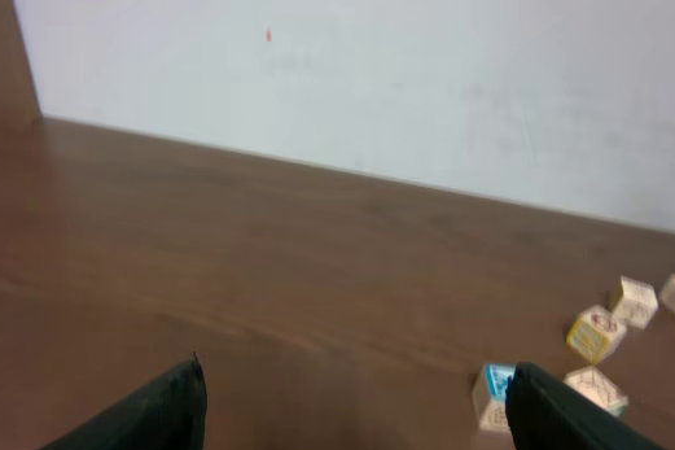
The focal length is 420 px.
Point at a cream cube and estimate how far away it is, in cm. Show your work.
Pixel: (635, 298)
Edge pixels: (628, 322), (641, 283)
Span in pixels = √((641 - 628)² + (322 - 283)²) = 41 px
Physical span ≈ 4.0 cm
Depth = focal length × physical span / span in pixels = 420 × 4.0 / 41 = 41.0 cm
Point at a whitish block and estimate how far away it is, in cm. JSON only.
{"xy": [586, 380], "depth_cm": 29.3}
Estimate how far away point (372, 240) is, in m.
0.468
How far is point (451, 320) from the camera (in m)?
0.374
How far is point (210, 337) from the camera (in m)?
0.320
